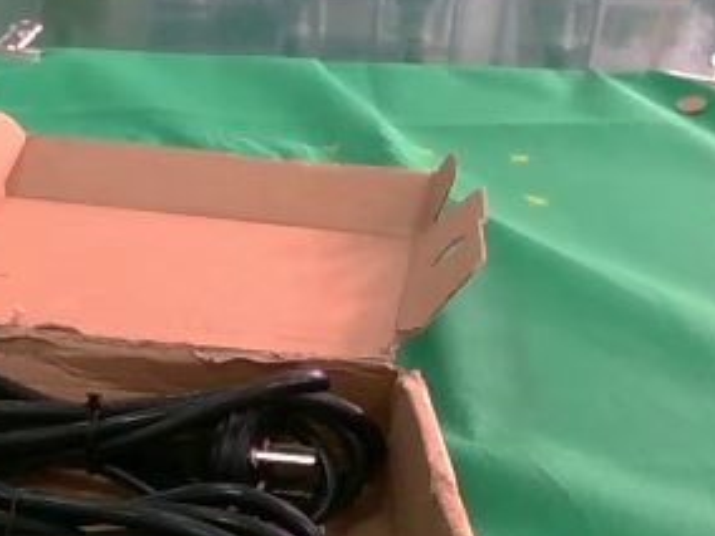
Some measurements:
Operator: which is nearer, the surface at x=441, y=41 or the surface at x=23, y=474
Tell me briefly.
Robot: Going with the surface at x=23, y=474.
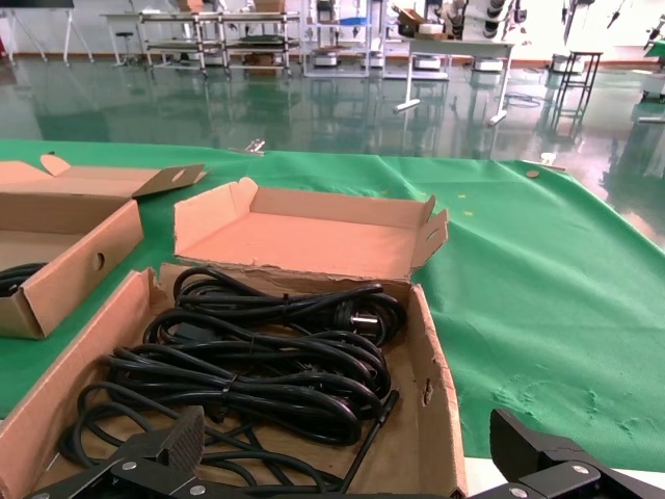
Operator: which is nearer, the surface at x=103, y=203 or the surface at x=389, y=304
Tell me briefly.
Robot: Going with the surface at x=389, y=304.
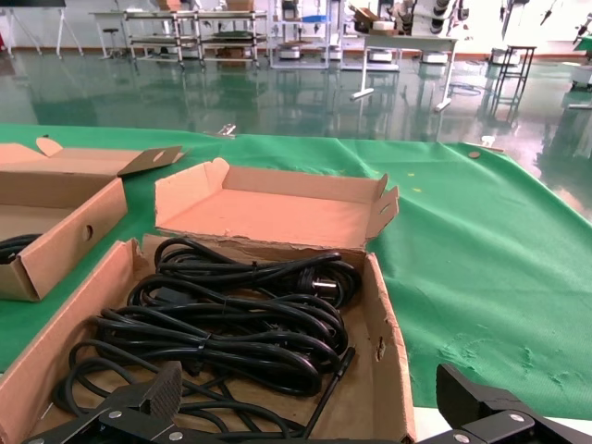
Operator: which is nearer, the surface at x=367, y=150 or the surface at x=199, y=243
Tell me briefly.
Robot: Going with the surface at x=199, y=243.
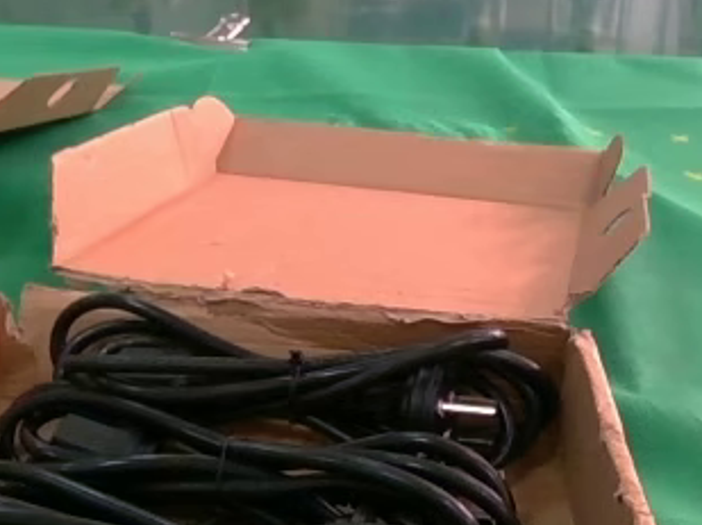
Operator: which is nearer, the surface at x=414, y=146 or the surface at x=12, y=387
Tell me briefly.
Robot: Going with the surface at x=12, y=387.
